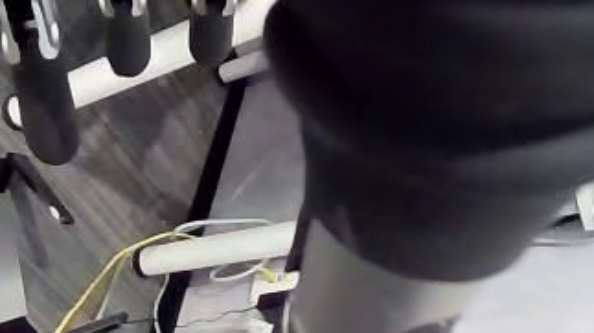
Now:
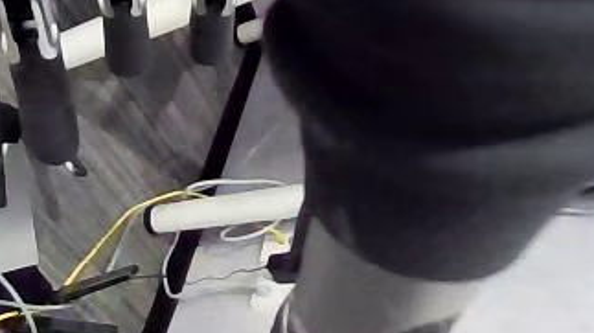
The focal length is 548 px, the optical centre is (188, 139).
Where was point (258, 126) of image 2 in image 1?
[243, 164]
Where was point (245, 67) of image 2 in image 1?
[228, 106]
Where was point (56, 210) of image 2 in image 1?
[43, 258]
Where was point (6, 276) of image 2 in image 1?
out of view
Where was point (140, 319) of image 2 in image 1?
out of view
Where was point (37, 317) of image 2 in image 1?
out of view
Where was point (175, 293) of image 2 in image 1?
out of view
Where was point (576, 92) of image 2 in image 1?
on the gripper
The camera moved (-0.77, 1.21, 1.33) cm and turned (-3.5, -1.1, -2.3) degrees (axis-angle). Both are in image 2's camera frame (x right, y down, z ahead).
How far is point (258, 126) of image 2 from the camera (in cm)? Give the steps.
Same point in image 1: (243, 164)
Lens distortion: small
Without the rotation = (243, 164) rotated by (3.5, 1.1, 2.3) degrees = (253, 133)
Disparity in y = 133 − 126 = 7 px, too small to triangulate
Depth by eye ≈ 121.3 cm
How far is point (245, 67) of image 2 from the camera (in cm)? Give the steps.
Same point in image 1: (228, 106)
Lens distortion: small
Without the rotation = (228, 106) rotated by (3.5, 1.1, 2.3) degrees = (241, 74)
Disparity in y = 74 − 67 = 7 px, too small to triangulate
Depth by eye ≈ 142.6 cm
